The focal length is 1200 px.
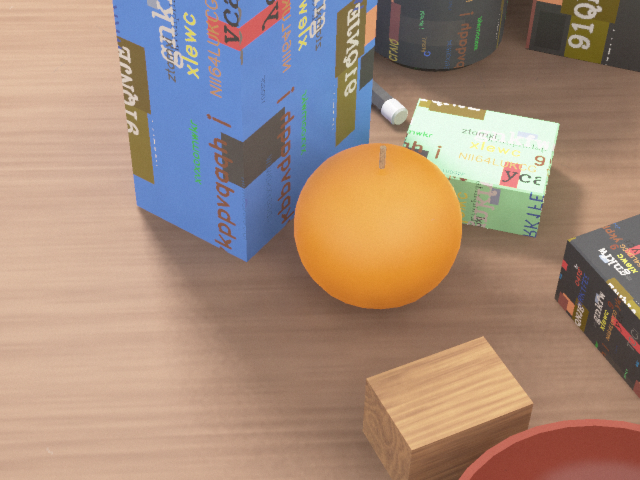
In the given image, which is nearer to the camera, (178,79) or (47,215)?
(178,79)

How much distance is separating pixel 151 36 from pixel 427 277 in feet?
0.476

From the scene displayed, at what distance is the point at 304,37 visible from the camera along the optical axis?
488 millimetres

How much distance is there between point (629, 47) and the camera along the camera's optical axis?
0.627 metres

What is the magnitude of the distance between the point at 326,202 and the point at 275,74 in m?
0.055

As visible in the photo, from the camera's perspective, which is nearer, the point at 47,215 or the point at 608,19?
the point at 47,215

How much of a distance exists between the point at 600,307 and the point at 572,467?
8.0 centimetres

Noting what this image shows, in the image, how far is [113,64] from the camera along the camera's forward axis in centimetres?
63.3

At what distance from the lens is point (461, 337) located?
500 mm

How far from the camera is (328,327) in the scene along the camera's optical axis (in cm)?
50.3

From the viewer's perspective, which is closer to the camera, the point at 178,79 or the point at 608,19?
the point at 178,79

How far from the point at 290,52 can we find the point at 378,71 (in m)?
0.156

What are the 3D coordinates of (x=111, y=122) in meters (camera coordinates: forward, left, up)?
(0.598, 0.104, 0.058)

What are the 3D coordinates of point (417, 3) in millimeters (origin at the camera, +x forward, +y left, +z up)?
(599, -49, 118)

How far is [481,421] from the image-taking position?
429 millimetres

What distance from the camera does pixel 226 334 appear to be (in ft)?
1.637

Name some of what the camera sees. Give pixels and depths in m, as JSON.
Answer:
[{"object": "block", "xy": [443, 412], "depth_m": 0.432}]

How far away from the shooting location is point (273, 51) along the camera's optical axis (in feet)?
1.548
